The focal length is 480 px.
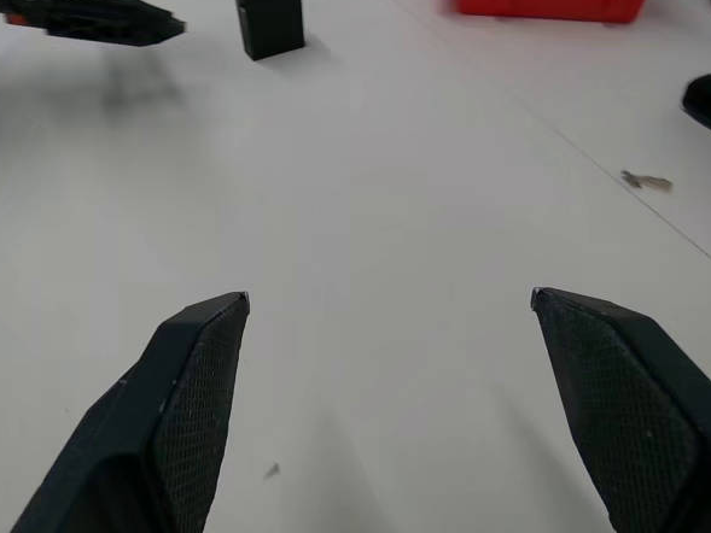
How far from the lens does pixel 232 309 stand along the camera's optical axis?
0.091 metres

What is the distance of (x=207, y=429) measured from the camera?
0.073 meters

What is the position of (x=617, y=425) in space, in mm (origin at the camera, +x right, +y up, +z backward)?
(40, -24, -73)

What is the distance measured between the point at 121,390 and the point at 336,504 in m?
0.113

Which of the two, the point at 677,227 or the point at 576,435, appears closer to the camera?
the point at 576,435

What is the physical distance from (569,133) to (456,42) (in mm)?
131

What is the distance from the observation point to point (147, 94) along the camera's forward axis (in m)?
0.317

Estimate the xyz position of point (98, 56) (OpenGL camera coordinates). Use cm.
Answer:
(-19.2, 15.8, -34.7)

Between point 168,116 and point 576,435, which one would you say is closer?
point 576,435

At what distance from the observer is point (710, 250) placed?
235 mm

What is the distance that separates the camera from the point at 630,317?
0.077 metres

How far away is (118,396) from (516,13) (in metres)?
0.438

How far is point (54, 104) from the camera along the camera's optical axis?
0.306 meters

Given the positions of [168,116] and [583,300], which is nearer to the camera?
[583,300]

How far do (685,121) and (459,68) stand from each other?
15.1 centimetres

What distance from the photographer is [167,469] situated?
0.196ft

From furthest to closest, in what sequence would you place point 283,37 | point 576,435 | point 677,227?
point 283,37, point 677,227, point 576,435

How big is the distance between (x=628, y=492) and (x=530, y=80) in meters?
0.324

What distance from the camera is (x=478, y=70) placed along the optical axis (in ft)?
1.130

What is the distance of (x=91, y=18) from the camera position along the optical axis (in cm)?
29.3

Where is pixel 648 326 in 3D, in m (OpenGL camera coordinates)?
(0.046, -0.009, -0.075)

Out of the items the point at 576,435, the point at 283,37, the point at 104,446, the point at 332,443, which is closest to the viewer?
the point at 104,446
